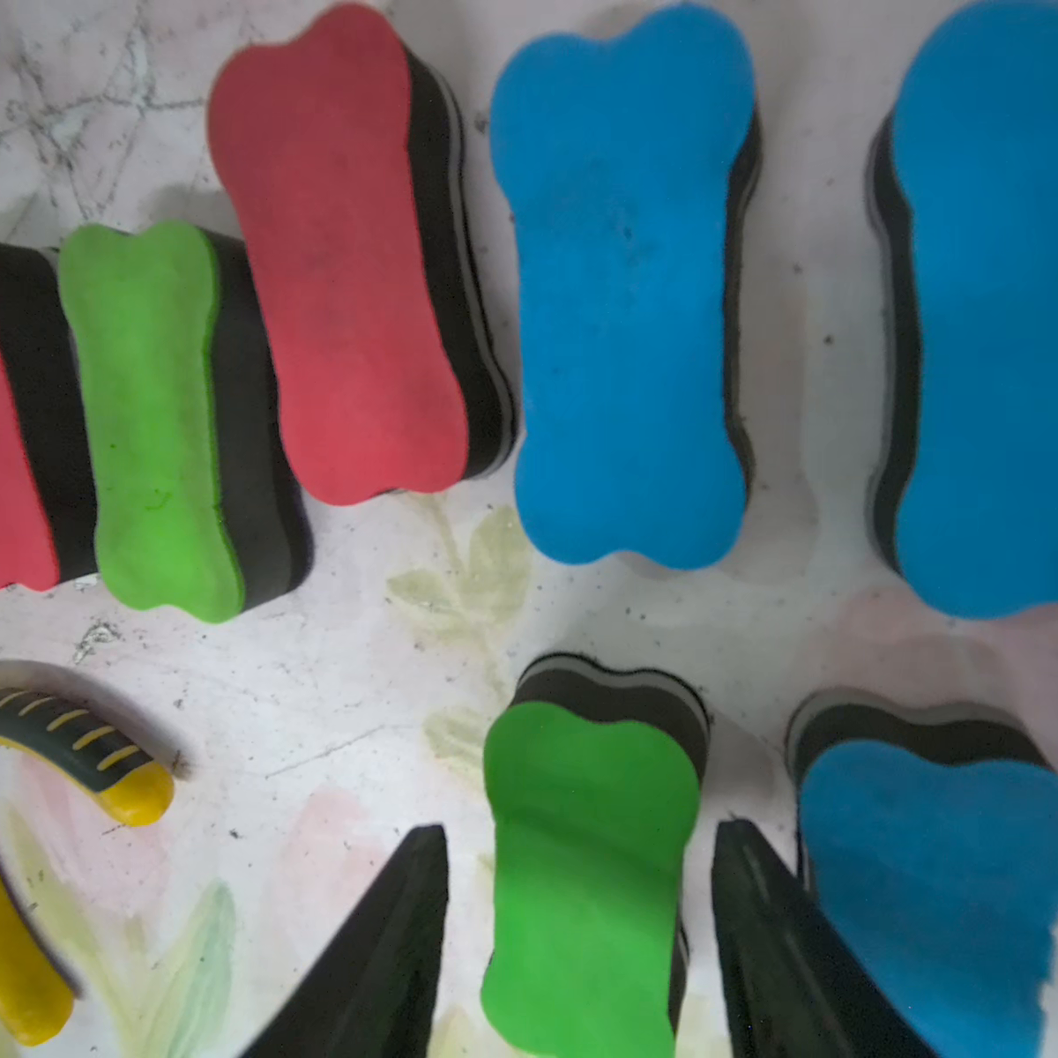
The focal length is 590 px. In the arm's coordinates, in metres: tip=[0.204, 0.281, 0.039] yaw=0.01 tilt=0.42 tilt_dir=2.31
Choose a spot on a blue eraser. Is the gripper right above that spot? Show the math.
Blue eraser: pixel (621, 122)
Where the gripper would land: (594, 815)
Gap right in the picture ≈ 0.004 m
Gap up in the picture ≈ 0.102 m
Picture right, in the arm's axes = (cos(yaw), sin(yaw)) = (cos(0.01), sin(0.01)) = (1.000, 0.010)
Picture up, in the arm's axes = (-sin(yaw), cos(yaw)) = (-0.010, 1.000)
Move = gap right * picture right + gap up * picture up = 0.004 * (1.000, 0.010) + 0.102 * (-0.010, 1.000) = (0.003, 0.102) m
Goal = tip + move = (0.204, 0.281) + (0.003, 0.102) = (0.207, 0.383) m
Distance to move = sqrt(0.003^2 + 0.102^2) = 0.102 m
Lined up (within 0.02 m)? 0.102 >= 0.02, so no
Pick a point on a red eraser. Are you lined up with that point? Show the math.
Red eraser: pixel (332, 119)
Where the gripper would land: (594, 815)
Gap right in the picture ≈ -0.042 m
Gap up in the picture ≈ 0.107 m
Picture right, in the arm's axes = (cos(yaw), sin(yaw)) = (cos(0.01), sin(0.01)) = (1.000, 0.010)
Picture up, in the arm's axes = (-sin(yaw), cos(yaw)) = (-0.010, 1.000)
Move = gap right * picture right + gap up * picture up = -0.042 * (1.000, 0.010) + 0.107 * (-0.010, 1.000) = (-0.043, 0.107) m
Goal = tip + move = (0.204, 0.281) + (-0.043, 0.107) = (0.161, 0.388) m
Distance to move = sqrt((-0.043)^2 + 0.107^2) = 0.115 m
Lined up (within 0.02 m)? 0.115 >= 0.02, so no
